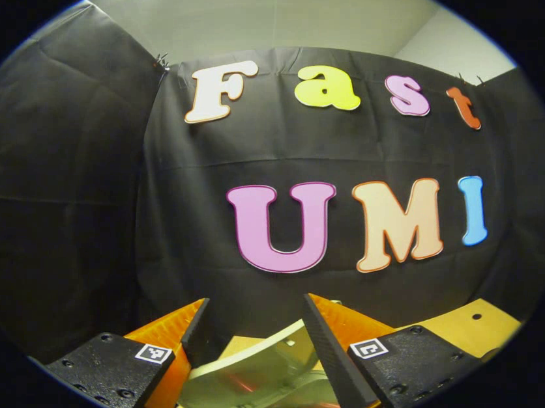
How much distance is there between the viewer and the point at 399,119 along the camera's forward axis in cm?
57.7

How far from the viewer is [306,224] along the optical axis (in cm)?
56.9

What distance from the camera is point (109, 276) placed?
415mm

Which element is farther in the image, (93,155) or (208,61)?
(208,61)

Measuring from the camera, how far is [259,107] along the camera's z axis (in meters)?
0.616

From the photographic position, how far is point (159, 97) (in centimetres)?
68.0

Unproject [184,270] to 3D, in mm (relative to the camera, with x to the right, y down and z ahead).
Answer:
(-284, 247, 603)

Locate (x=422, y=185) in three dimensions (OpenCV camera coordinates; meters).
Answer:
(0.495, -0.068, 0.557)

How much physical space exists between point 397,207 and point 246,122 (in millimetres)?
556

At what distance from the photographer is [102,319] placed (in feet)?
1.062

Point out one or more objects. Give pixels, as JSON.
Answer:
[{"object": "lid", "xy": [256, 367]}]

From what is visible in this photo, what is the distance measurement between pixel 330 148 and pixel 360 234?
0.300 m

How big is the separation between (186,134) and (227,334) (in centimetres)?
80.9

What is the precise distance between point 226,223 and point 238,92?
515 millimetres

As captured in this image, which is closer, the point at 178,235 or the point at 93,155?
the point at 93,155

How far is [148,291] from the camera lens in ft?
1.920

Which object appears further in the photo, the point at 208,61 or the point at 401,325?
the point at 208,61

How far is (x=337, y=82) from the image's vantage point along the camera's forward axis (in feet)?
1.989
